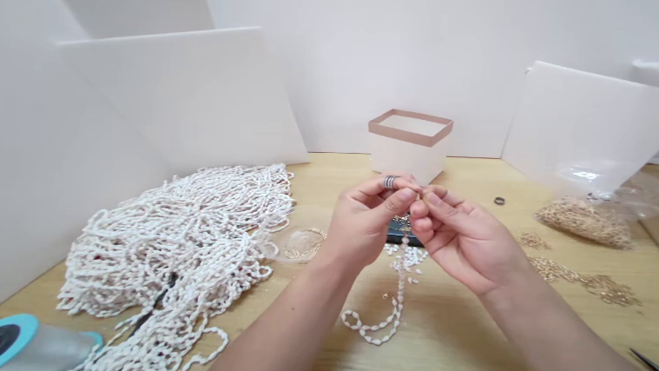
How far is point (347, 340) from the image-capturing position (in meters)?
0.367

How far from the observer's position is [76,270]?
45.4cm

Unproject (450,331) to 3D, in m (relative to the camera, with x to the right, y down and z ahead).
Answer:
(0.152, 0.239, 0.352)

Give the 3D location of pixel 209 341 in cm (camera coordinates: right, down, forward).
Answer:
(-14.6, 25.6, 40.6)

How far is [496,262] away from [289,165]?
0.561m

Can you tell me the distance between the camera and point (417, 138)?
0.465m

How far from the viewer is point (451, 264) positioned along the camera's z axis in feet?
0.788

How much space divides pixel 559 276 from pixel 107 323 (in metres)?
0.639

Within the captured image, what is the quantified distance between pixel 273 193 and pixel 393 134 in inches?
11.44

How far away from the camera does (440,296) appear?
0.386m

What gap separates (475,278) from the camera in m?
0.223

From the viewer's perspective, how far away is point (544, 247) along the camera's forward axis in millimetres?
413

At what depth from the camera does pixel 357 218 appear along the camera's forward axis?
0.841ft

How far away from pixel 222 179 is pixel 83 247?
0.776 feet

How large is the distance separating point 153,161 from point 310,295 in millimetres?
546

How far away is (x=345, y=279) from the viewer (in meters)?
0.272

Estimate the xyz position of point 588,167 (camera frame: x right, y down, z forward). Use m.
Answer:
(0.425, -0.037, 0.388)
